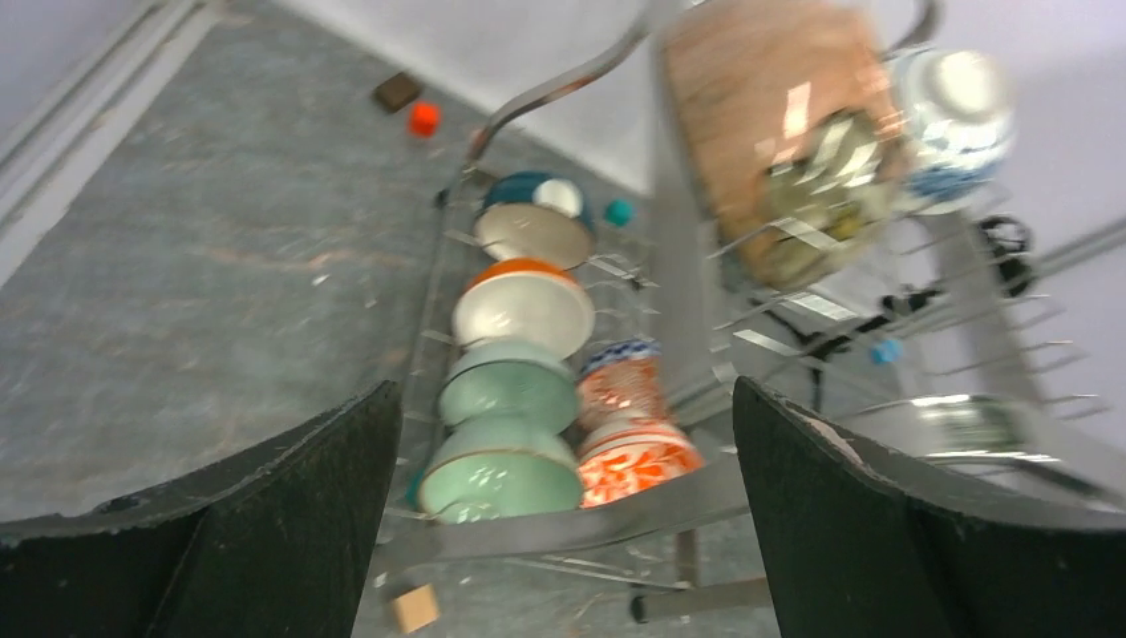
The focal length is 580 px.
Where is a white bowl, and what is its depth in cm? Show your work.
Pixel: (526, 305)
Endpoints: (457, 303), (594, 320)
Span in pixels = √((594 - 457)² + (320 - 303)²) = 138 px
Physical span ≈ 11.6 cm
Depth = focal length · physical span / span in pixels = 580 · 11.6 / 138 = 48.8 cm
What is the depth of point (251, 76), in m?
0.569
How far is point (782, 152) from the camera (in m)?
0.193
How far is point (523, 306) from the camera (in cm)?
48.8
